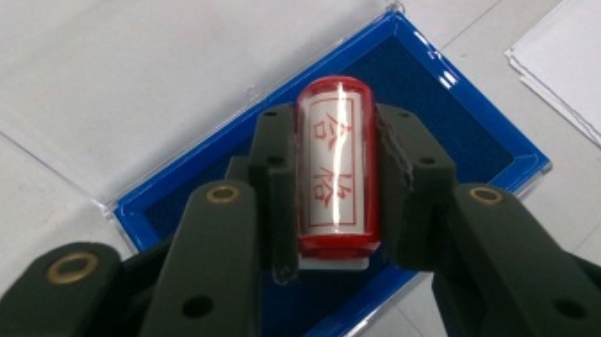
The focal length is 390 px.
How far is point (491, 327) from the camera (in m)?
0.061
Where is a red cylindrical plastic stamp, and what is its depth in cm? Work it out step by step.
Location: (336, 175)
Opposite edges: (333, 77), (339, 259)
Apparent size = sqrt((339 - 333)^2 + (259 - 77)^2) = 182 px
True size ≈ 4.9 cm
Distance = focal length * true size / apparent size = 390 * 4.9 / 182 = 10.5 cm
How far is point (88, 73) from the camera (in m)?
0.169
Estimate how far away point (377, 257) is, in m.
0.129
